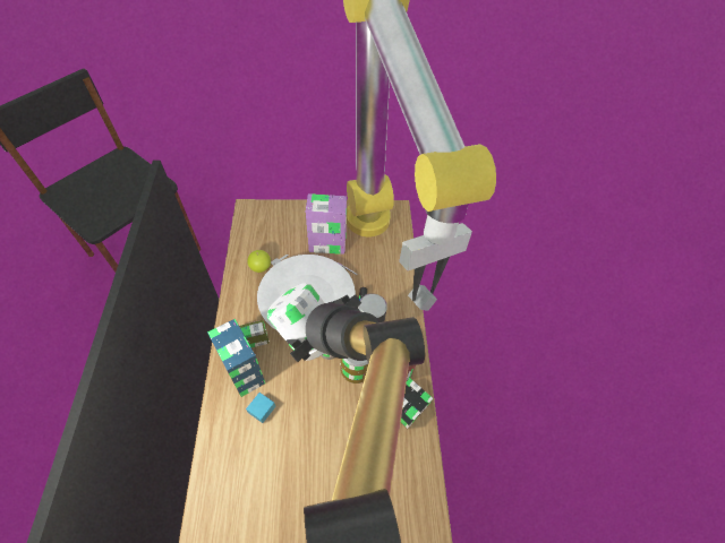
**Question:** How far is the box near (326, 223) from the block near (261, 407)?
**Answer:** Looks like 47.4 cm.

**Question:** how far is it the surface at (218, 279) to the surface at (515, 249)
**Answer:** Straight line: 159.1 cm.

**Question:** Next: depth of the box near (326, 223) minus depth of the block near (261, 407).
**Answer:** I'd say 17.6 cm.

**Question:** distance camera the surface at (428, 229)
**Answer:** 84.2 cm, roughly.

